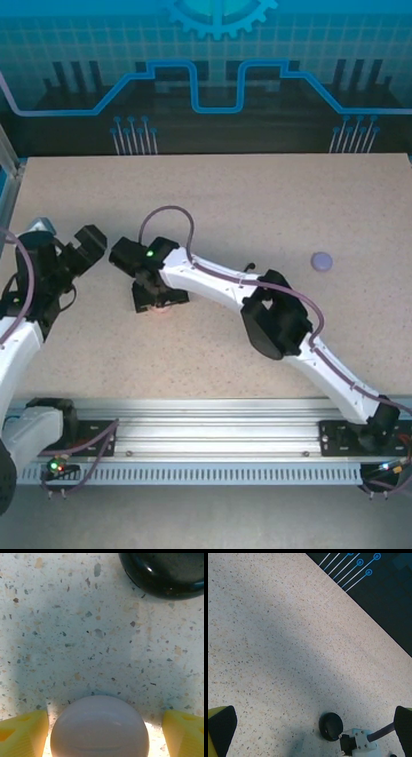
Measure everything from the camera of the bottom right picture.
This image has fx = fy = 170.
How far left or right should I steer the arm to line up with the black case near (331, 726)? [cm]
Right by 2.8 centimetres.
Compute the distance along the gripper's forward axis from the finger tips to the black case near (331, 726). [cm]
13.6 centimetres.
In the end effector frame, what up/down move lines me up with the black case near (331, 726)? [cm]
Down by 17.2 centimetres.
